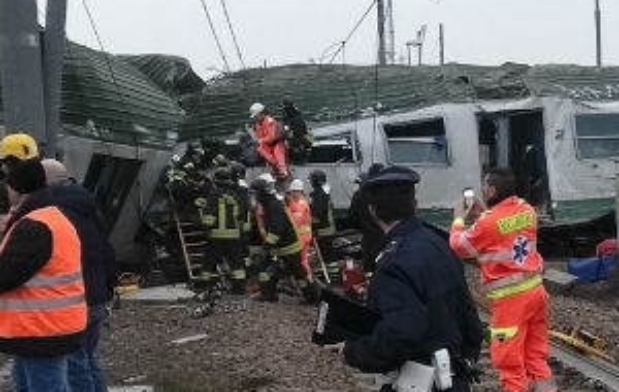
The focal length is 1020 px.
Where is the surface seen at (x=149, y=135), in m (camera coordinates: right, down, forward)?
(-2.29, -0.87, 14.60)

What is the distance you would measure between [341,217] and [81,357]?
436 inches

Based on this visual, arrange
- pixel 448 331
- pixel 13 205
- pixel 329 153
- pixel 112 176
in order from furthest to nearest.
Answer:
pixel 329 153 → pixel 112 176 → pixel 13 205 → pixel 448 331

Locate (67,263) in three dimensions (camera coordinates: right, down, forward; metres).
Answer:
(-1.19, 0.33, 4.96)

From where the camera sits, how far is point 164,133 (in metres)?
15.3

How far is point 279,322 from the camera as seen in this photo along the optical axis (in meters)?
10.9

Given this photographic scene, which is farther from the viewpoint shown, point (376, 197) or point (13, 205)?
point (13, 205)

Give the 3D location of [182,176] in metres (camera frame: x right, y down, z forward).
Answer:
(-1.75, -0.27, 14.04)

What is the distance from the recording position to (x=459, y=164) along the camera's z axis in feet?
55.1

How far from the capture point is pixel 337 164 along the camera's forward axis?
16.6m

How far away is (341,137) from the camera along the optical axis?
54.8 feet

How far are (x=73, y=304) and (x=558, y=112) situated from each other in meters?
13.6

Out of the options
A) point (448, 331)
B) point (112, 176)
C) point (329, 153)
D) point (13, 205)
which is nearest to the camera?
point (448, 331)

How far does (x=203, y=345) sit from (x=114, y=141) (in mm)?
4526

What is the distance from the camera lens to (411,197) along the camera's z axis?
3533 mm

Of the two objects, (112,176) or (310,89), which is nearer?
(112,176)

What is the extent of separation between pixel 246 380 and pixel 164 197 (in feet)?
26.9

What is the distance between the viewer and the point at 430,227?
3651 mm

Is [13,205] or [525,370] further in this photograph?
[525,370]

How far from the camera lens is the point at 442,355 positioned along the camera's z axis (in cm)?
336

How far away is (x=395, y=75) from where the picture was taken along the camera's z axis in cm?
1778

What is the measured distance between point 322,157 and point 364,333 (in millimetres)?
13216

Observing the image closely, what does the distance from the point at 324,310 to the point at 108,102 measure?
10.1 metres
